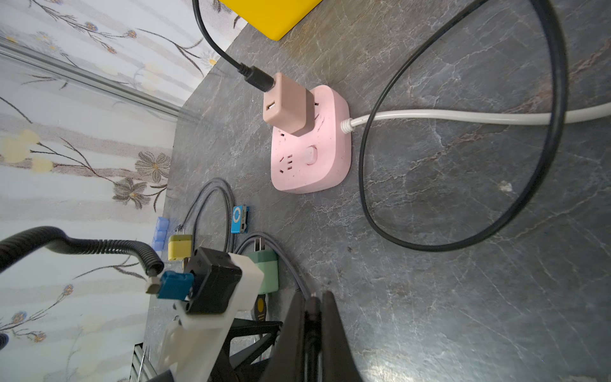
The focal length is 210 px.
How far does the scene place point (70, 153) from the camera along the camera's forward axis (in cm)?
61.4

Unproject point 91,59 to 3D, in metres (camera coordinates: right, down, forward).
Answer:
(-0.618, -0.332, 0.606)

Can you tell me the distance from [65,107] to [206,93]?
16.92 inches

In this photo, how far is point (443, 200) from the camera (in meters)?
0.153

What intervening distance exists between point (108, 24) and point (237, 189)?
52.8cm

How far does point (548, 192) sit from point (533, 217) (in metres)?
0.015

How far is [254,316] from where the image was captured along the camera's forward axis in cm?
25.0

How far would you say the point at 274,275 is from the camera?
0.838ft

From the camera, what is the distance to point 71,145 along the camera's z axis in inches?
24.32

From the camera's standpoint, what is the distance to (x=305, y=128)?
0.693ft

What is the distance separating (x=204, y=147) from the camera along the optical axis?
0.528 metres

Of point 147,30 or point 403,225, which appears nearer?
point 403,225

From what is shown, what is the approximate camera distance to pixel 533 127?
127 millimetres

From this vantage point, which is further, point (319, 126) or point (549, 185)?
point (319, 126)

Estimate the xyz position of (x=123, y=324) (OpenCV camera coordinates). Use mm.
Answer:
(-556, 386, 642)

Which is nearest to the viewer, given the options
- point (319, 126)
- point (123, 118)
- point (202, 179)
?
point (319, 126)

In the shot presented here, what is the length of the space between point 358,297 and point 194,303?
127 mm

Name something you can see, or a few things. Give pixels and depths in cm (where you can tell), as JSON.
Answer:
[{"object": "yellow adapter", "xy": [180, 246], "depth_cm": 45.1}, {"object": "black cable", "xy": [430, 246]}, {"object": "tan charger", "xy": [287, 106], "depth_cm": 19.1}]
